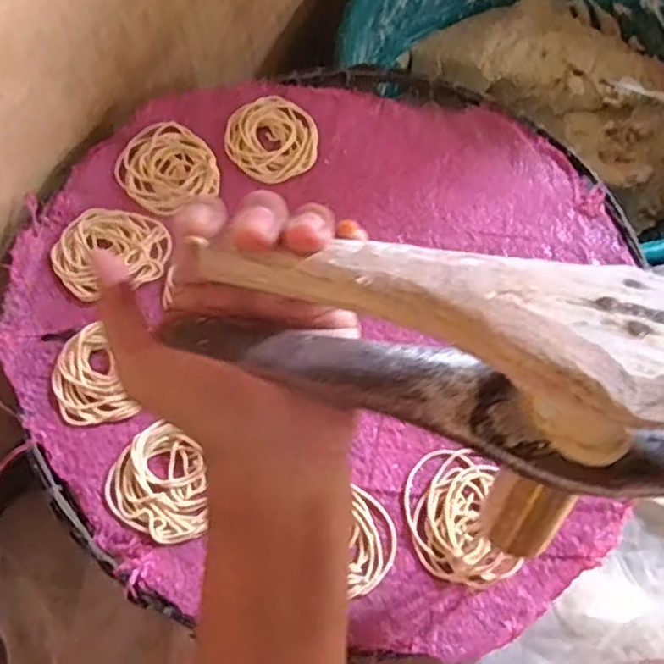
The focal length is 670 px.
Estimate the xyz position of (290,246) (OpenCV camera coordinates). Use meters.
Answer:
(-0.014, -0.030, 0.233)

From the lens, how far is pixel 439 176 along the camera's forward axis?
1.580ft

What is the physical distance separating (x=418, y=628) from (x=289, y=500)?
15.2 cm

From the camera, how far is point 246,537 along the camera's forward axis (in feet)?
0.834

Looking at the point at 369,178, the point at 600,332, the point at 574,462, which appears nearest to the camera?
the point at 600,332

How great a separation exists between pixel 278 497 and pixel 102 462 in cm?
18.3

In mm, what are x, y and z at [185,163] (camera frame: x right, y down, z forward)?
(-104, -121, 478)

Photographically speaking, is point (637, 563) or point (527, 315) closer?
point (527, 315)

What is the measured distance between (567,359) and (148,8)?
1.377 ft

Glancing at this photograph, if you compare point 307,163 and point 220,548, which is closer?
point 220,548

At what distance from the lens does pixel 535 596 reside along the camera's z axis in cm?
36.2

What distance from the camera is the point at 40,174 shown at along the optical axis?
466 millimetres

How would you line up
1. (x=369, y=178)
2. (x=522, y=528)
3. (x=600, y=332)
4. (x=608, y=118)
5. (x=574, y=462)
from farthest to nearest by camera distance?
(x=608, y=118) → (x=369, y=178) → (x=522, y=528) → (x=574, y=462) → (x=600, y=332)

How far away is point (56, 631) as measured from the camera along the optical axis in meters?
0.475

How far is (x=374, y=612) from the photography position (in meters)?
0.363

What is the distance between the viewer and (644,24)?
2.581 feet

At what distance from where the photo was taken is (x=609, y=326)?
214 millimetres

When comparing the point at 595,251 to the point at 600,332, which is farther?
the point at 595,251

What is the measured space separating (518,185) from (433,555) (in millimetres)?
262

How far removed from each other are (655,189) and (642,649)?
524 millimetres

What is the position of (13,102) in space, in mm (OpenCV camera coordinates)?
(-194, -140, 406)

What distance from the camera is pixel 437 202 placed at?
18.62 inches

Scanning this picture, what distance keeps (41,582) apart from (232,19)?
487mm
